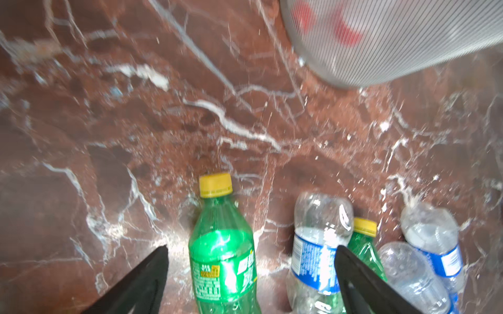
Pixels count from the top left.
Which side of the green bottle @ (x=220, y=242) are the gripper jaws on in the image, right or left?
right
With the green bottle as the reference, is the yellow cap @ (x=215, y=184) down or up on screen?
up
Quick check: does the yellow cap @ (x=215, y=184) need to move right to match the stationary gripper's horizontal position? (yes/no)
yes
Would the fingertips stop short of the green bottle with the gripper advancing 90 millimetres? (yes/no)
no
